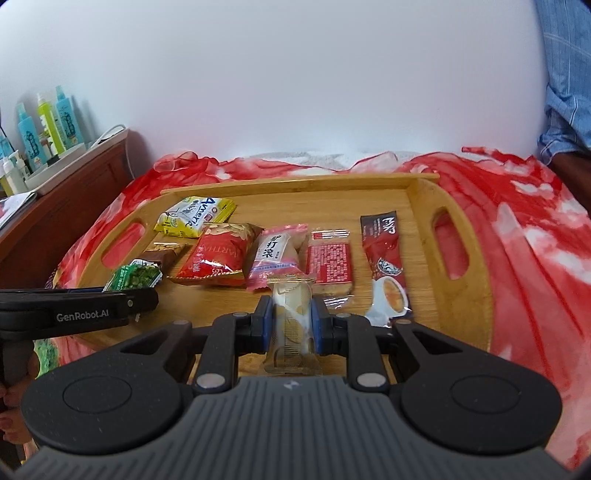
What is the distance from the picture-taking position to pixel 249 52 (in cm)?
44.5

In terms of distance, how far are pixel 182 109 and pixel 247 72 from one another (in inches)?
6.97

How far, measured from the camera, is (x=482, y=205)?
26.2 centimetres

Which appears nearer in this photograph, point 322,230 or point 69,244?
point 322,230

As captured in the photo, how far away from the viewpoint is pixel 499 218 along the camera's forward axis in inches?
9.17

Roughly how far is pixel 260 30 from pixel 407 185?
399 mm

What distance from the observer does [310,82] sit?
1.532ft

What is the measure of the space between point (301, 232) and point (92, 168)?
491mm

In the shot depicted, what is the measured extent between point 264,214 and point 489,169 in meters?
0.38

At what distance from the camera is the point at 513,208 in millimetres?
261

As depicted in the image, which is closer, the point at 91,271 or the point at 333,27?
the point at 91,271

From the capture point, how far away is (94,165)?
45.2cm

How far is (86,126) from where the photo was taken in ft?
1.94

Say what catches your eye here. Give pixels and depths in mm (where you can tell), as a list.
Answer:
- yellow packet (194, 218): 298 mm
- coffee sachet (386, 266): 184 mm
- red packet (218, 254): 208 mm
- pink packet (277, 253): 215 mm
- wooden tray (424, 192): 266 mm
- clear gold-patterned pastry packet (291, 325)

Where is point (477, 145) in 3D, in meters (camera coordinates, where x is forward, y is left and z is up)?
(0.461, -0.388, 0.190)

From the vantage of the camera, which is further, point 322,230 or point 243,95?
point 243,95

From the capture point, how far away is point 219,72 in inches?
18.85

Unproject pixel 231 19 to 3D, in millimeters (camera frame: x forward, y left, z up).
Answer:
(402, 118, 419)
